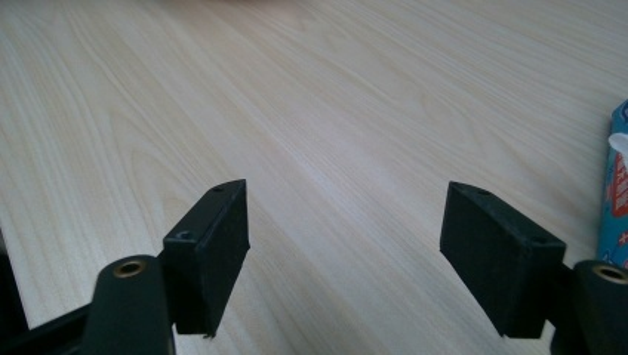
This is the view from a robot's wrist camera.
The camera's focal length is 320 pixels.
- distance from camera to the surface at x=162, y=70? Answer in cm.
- approximately 23.5 cm
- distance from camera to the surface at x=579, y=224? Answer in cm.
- approximately 17.1 cm
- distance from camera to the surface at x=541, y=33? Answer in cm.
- approximately 30.2 cm
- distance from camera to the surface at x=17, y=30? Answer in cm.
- approximately 25.9 cm
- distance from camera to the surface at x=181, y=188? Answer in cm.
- approximately 17.1 cm
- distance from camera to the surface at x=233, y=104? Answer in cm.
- approximately 21.5 cm
